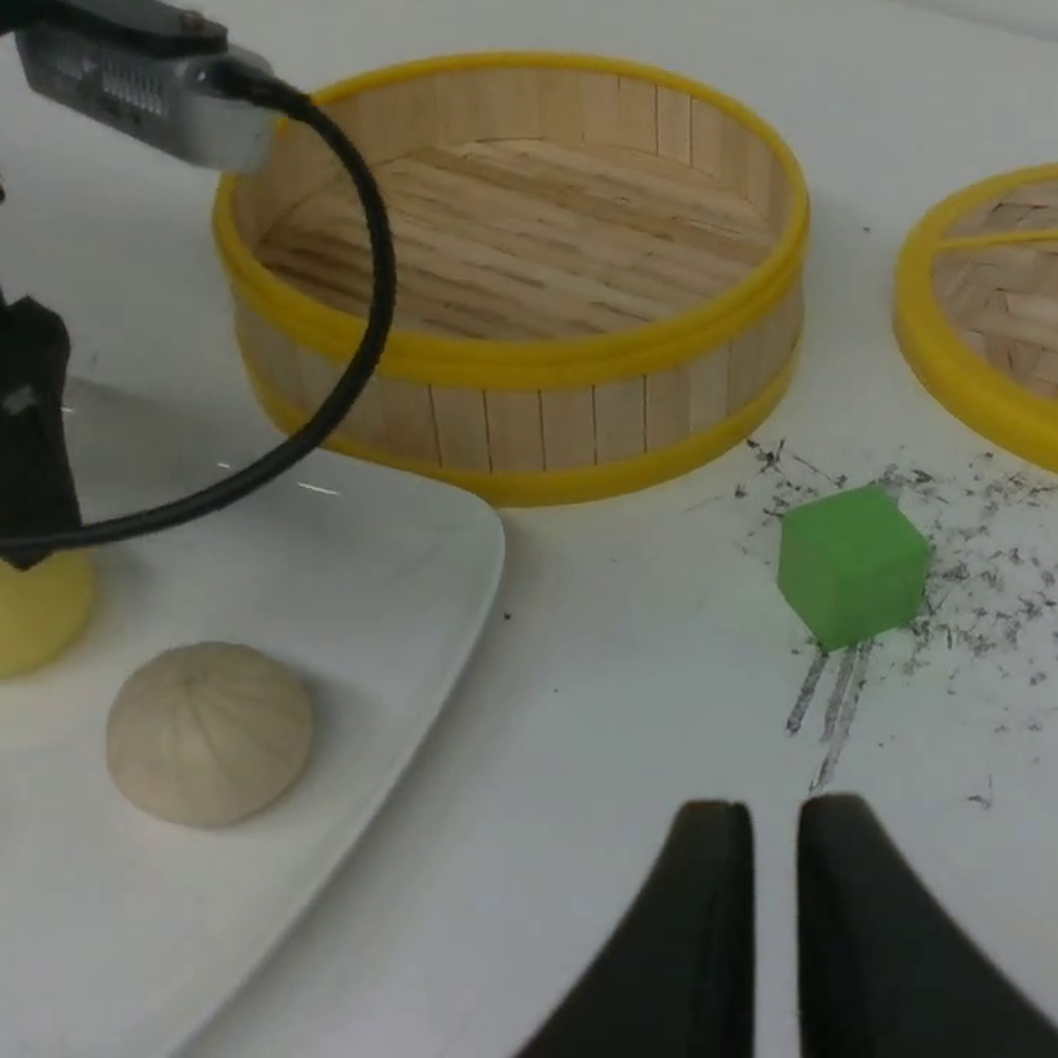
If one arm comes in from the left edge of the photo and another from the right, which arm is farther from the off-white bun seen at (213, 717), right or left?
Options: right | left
right
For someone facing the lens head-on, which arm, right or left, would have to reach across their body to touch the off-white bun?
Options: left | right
left
